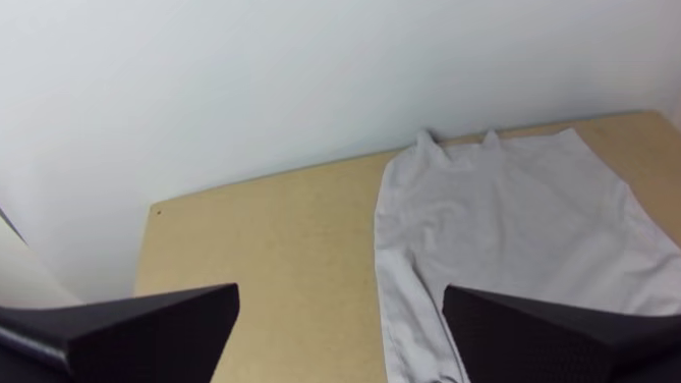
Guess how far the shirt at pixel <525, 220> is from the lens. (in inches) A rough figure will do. 18
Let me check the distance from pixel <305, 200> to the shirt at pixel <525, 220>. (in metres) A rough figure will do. 0.33
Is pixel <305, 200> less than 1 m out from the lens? yes
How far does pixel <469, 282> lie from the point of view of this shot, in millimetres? 412
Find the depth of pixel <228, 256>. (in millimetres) 484
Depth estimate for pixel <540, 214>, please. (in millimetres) 471
